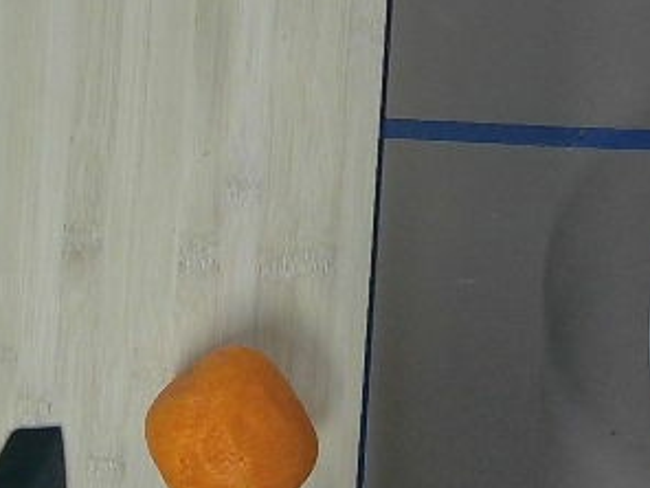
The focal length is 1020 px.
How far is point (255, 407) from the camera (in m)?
0.434
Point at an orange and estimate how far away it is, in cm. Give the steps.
Position in the image: (231, 436)
Opposite edges: (165, 482), (295, 396)
Apparent size = √((295 - 165)² + (482 - 396)²) = 156 px
True size ≈ 6.6 cm
Distance = focal length × true size / apparent size = 1020 × 6.6 / 156 = 43.2 cm
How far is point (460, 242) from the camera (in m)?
0.504
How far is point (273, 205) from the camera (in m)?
0.494
